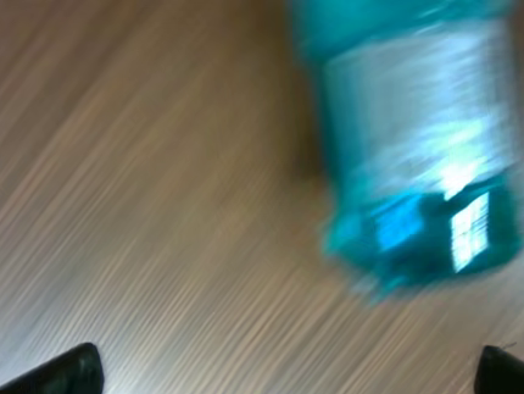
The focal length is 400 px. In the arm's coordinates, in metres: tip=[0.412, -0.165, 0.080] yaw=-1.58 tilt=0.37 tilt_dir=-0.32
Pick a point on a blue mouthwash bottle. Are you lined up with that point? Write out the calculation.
Blue mouthwash bottle: at (407, 56)
Spot straight below the gripper: (267, 280)
Error right in the picture ≈ 0.048 m
Error up in the picture ≈ 0.088 m
Picture right, in the arm's axes = (cos(yaw), sin(yaw)) = (cos(-1.58), sin(-1.58)) = (-0.009, -1.000)
Picture up, in the arm's axes = (-sin(yaw), cos(yaw)) = (1.000, -0.009)
Move = error right · picture right + error up · picture up = 0.048 · (-0.009, -1.000) + 0.088 · (1.000, -0.009) = (0.088, -0.049) m
Target = tip + move = (0.412, -0.165) + (0.088, -0.049) = (0.500, -0.214) m
Distance to move = √(0.088² + (-0.049)²) = 0.101 m
Lined up (within 0.02 m)? 0.101 ≥ 0.02, so no
